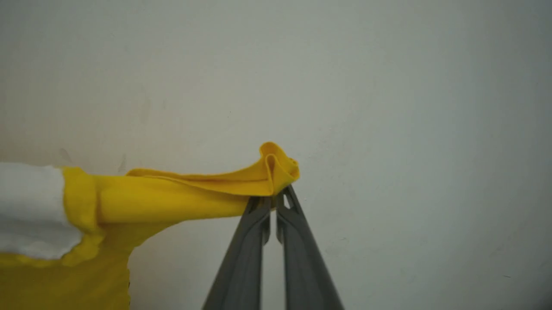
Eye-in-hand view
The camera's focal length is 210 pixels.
**Question:** Depth to the spot at pixel (347, 144), please.
(A) 11 inches (B) 5 inches
**Answer:** A

**Question:** Compute the norm of the vector from the spot at pixel (347, 144) to the spot at pixel (484, 110).
(A) 9 inches (B) 1 inch (C) 4 inches (D) 2 inches
**Answer:** A

**Question:** Estimate the camera's range to the spot at pixel (484, 110).
(A) 17 inches (B) 12 inches
**Answer:** B

